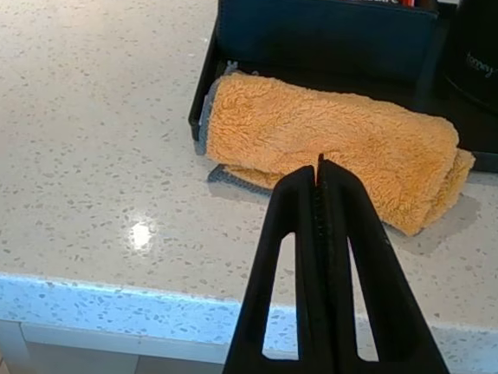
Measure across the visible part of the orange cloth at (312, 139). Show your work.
Real size ≈ 15.2 cm
Opposite edges: (211, 107), (461, 188)
Size in the image = sqrt((461 - 211)^2 + (188 - 107)^2) = 263 px
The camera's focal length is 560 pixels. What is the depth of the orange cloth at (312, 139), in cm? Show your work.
Depth = focal length * real size / size in the image = 560 * 15.2 / 263 = 32.4 cm
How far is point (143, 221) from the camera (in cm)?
31.1
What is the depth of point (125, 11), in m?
0.480
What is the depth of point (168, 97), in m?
0.399
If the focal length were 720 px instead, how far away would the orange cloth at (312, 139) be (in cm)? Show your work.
Depth = focal length * real size / size in the image = 720 * 15.2 / 263 = 41.6 cm
